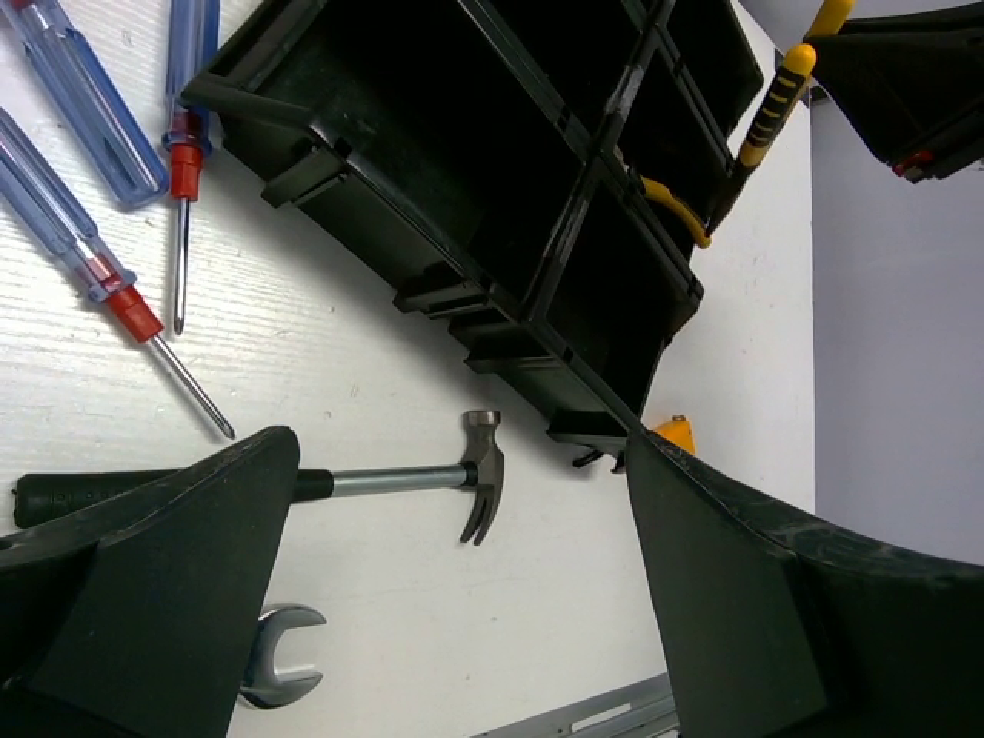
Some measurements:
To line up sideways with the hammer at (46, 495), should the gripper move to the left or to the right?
left
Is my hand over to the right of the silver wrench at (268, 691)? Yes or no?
Yes
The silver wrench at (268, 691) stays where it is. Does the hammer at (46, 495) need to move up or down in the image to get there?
down
